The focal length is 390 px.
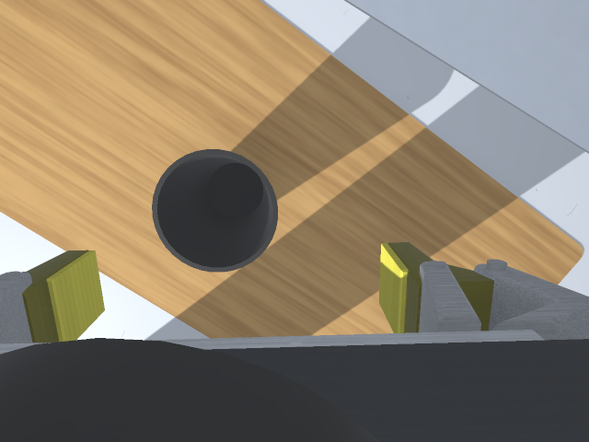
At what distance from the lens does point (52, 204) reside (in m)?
0.314

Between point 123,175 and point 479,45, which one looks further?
point 479,45

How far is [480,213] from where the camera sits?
0.323 metres

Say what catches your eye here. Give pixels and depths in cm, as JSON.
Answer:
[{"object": "cup", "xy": [214, 210], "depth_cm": 31.0}]

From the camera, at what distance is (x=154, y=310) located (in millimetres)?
337

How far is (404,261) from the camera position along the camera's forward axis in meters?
0.106

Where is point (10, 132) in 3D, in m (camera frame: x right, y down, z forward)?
(-0.221, -0.069, 0.301)

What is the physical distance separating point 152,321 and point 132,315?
17mm

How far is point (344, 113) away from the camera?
0.303 metres

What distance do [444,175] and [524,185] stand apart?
0.069 m

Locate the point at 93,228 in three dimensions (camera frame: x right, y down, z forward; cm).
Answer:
(-16.6, 0.6, 31.9)

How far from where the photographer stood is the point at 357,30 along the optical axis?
0.292 m

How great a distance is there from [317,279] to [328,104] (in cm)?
14.5

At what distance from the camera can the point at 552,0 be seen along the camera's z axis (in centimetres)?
86.8

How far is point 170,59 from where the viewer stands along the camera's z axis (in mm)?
292

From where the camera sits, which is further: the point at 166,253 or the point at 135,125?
the point at 166,253

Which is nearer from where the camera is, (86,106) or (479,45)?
(86,106)

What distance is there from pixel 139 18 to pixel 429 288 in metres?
0.297
